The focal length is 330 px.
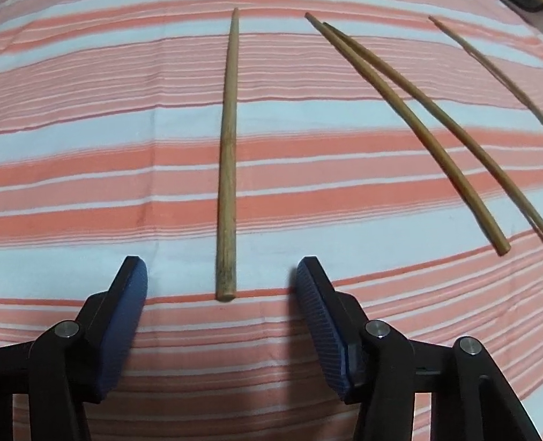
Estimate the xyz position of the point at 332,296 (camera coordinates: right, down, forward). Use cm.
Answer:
(1.9, 2.3, 9.8)

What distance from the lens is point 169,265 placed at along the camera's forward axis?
0.408 ft

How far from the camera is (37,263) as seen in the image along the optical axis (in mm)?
115

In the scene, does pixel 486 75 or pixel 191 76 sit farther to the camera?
pixel 486 75

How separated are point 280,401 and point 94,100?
0.185 metres

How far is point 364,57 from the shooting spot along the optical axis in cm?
21.8

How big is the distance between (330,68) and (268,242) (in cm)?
13.7

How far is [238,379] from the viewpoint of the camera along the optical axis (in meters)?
0.106

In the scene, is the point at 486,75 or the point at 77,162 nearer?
the point at 77,162

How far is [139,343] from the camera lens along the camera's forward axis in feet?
0.351

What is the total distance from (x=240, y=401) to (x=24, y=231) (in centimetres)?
11.8

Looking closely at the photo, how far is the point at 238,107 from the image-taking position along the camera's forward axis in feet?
0.569

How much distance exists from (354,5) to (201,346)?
32.1 centimetres

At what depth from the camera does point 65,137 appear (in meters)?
0.150

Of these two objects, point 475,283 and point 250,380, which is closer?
point 250,380

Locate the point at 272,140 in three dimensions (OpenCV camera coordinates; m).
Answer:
(0.001, -0.040, 0.163)

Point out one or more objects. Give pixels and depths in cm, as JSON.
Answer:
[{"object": "chopstick", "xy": [227, 153], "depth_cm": 15.6}, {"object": "bench", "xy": [7, 126], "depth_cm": 15.0}]

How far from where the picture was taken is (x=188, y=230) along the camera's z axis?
5.24 inches
